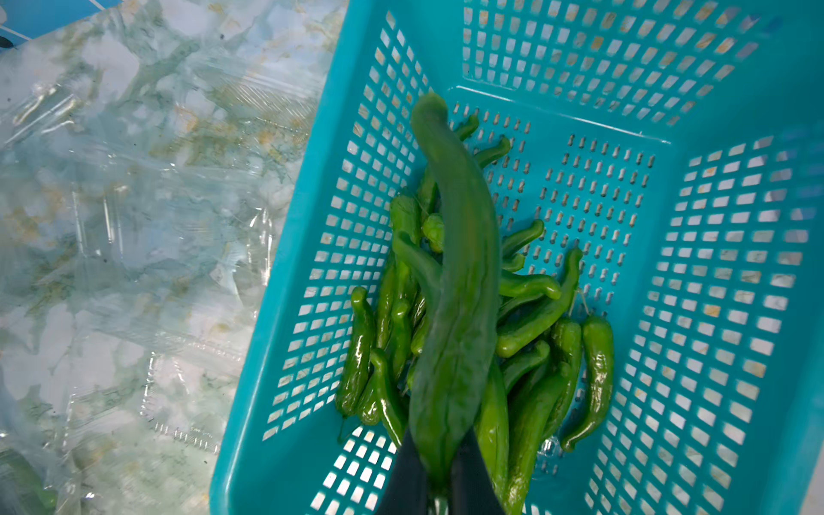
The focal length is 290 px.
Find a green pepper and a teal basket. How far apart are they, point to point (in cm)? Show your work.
Green pepper: pixel (596, 331), depth: about 20.7 cm
Teal basket: pixel (653, 104), depth: about 20.2 cm
Offset across the image: about 15.4 cm
Depth offset = 20.7 - 20.2 = 0.5 cm
Total distance = sqrt(offset across the image^2 + depth offset^2) = sqrt(15.4^2 + 0.5^2) = 15.4 cm
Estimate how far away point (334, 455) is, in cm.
20.6
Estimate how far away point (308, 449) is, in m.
0.201
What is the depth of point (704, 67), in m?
0.170
